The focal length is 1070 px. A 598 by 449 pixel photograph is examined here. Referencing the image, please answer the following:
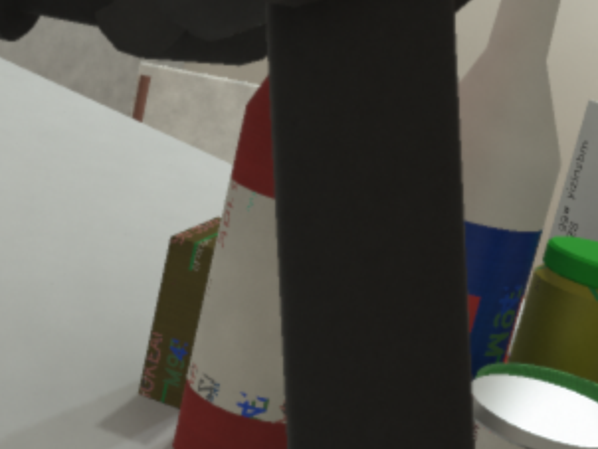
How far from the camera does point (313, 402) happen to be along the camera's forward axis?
245 millimetres

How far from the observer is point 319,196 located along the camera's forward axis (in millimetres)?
239

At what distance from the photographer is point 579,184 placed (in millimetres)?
871

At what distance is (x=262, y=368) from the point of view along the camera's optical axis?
52.7cm

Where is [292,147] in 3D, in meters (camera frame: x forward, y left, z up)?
(0.244, 0.002, 0.018)

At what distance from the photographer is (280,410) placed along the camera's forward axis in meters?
0.533

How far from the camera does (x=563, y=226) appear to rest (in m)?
0.883

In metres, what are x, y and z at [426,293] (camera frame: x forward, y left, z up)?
(0.240, -0.028, -0.015)

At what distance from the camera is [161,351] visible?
0.614 m

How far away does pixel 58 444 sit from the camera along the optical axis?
0.544 metres

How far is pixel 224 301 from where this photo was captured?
530 mm
